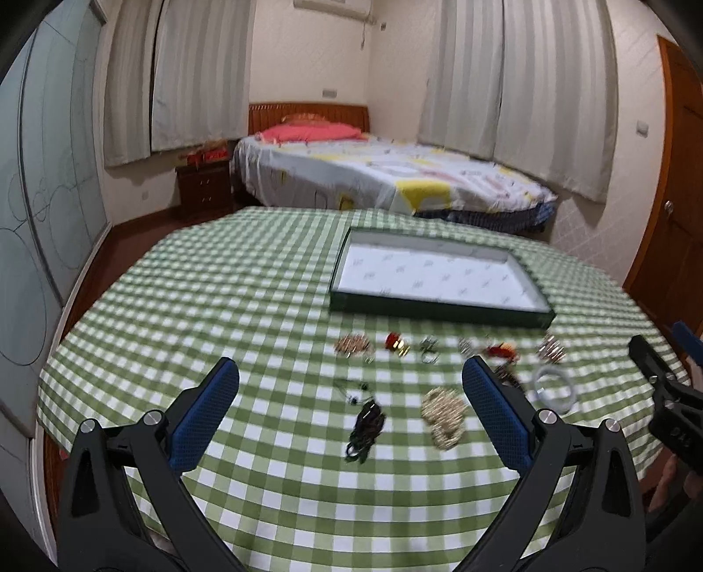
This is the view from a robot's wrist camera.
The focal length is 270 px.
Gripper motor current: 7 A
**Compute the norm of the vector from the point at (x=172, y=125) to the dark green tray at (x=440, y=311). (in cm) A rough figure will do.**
Straight line: 246 cm.

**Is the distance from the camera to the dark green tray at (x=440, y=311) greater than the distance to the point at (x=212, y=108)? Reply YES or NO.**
NO

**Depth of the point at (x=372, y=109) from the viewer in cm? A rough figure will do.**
I'd estimate 260 cm.

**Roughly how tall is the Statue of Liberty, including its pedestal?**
About 93 metres

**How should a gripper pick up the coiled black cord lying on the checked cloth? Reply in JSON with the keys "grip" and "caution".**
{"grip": "pinch the middle of the bundle gently", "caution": "lift slowly so loose strands do not snag"}

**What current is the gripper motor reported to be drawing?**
The gripper motor is drawing 7 A.

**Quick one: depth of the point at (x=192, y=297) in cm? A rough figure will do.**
35 cm, roughly.

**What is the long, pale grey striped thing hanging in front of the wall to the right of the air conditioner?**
A curtain

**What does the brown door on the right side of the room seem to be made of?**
Wood

